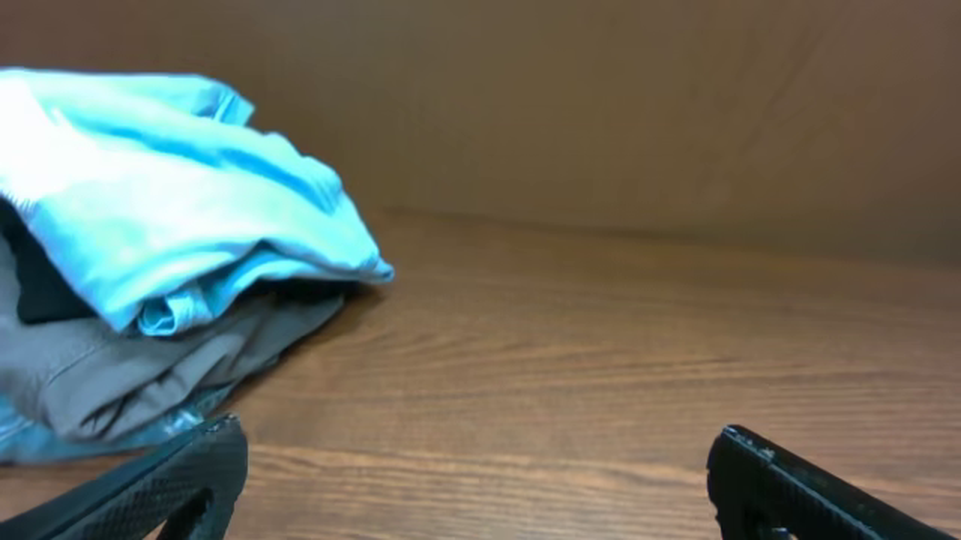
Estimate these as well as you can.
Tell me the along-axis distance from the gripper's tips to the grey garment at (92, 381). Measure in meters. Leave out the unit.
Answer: 0.112
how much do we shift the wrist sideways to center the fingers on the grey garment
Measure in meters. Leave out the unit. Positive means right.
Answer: -0.186
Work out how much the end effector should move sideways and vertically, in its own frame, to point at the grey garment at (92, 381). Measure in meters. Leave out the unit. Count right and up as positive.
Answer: (-0.186, -0.077)
